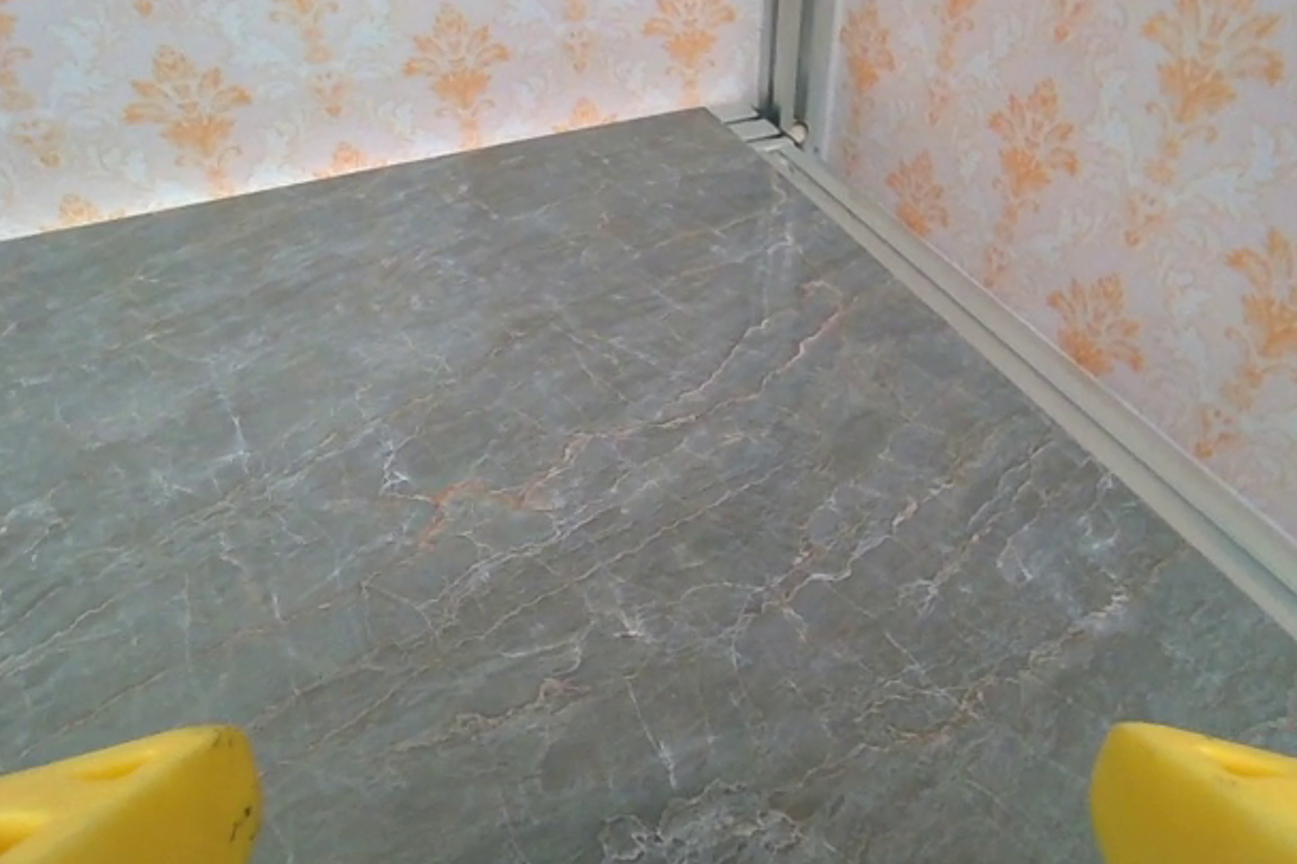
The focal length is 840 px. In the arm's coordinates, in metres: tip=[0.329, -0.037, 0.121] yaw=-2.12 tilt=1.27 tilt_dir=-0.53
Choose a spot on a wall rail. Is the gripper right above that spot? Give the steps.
Wall rail: at (1091, 406)
Spot straight below the gripper: below the image
Gap right in the image ≈ 0.148 m
Gap up in the image ≈ 0.190 m
Image right, in the arm's axes = (cos(yaw), sin(yaw)) = (cos(-2.12), sin(-2.12)) = (-0.522, -0.853)
Image up, in the arm's axes = (-sin(yaw), cos(yaw)) = (0.853, -0.522)
Move = gap right × image right + gap up × image up = 0.148 × (-0.522, -0.853) + 0.190 × (0.853, -0.522) = (0.085, -0.225) m
Target = tip + move = (0.329, -0.037) + (0.085, -0.225) = (0.414, -0.262) m
Length of the move = √(0.085² + (-0.225)²) = 0.241 m
Lined up (within 0.02 m)? 0.241 ≥ 0.02, so no
